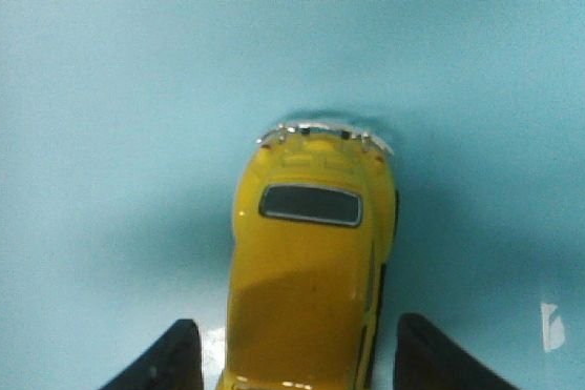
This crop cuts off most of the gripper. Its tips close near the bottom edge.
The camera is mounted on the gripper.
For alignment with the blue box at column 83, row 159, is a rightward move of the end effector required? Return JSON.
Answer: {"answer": false}
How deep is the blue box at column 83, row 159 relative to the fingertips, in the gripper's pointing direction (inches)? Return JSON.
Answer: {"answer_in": 2.8}
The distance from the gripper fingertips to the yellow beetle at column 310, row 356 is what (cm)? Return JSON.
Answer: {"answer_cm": 1.3}
